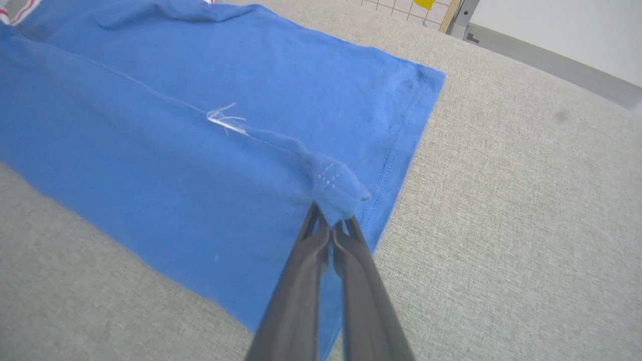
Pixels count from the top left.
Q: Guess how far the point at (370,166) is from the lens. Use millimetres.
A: Maybe 180mm.
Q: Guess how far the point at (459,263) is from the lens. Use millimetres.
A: Maybe 154mm.
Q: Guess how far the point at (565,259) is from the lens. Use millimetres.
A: Maybe 160mm.
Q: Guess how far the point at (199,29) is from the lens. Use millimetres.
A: Maybe 246mm.
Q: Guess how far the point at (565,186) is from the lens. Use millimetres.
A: Maybe 186mm.
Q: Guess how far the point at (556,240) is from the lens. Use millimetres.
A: Maybe 165mm.
